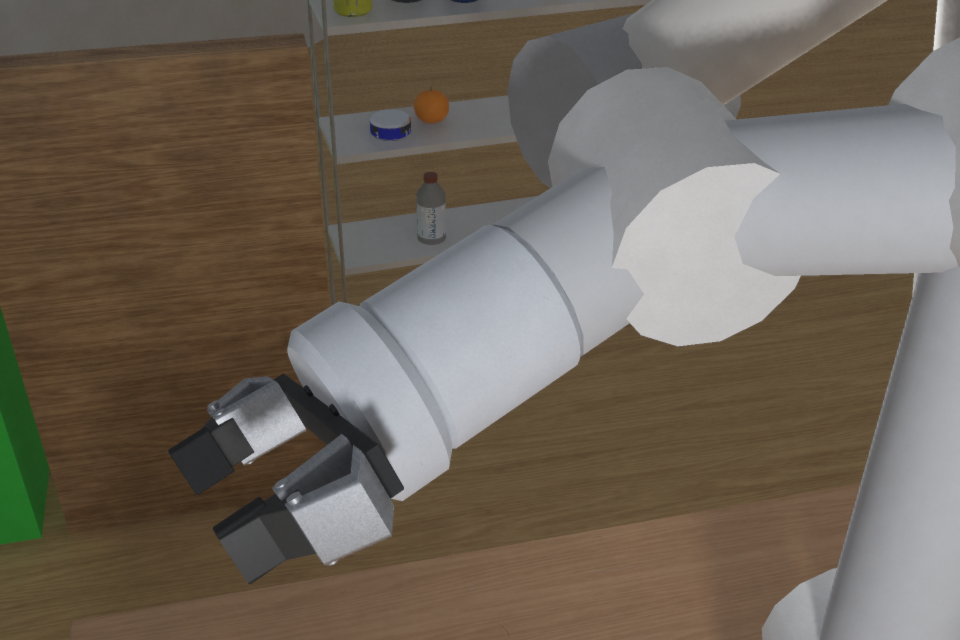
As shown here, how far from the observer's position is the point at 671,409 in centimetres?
240.0

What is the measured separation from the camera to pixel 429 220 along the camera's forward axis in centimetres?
237.1

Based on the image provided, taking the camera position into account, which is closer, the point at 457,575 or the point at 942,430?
the point at 942,430

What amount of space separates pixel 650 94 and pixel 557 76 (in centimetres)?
13.1

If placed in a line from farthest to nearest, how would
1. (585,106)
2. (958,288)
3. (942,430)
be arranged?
(585,106), (942,430), (958,288)

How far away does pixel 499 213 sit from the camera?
8.278 ft

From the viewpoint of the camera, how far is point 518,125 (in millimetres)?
588

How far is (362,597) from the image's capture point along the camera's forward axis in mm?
811

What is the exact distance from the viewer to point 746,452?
7.513 ft

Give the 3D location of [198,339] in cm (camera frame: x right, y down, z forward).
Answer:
(-49.2, 3.4, 189.2)

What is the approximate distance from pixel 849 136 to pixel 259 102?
1.402 metres

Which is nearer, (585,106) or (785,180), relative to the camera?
(785,180)

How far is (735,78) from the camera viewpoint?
528mm

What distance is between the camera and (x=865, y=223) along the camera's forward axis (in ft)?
1.216

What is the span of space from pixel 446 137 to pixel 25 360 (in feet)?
3.036

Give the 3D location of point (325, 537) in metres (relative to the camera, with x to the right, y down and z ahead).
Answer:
(-0.045, 0.063, 0.314)

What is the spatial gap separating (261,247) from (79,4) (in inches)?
64.08

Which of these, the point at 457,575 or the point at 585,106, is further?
the point at 457,575

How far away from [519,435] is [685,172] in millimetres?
1972

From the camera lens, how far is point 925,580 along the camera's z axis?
0.446 metres

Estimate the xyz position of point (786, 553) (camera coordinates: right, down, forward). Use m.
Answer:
(0.241, 0.183, 0.851)

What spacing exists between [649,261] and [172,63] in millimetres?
1364

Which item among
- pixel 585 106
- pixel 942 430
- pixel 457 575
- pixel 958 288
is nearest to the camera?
pixel 958 288
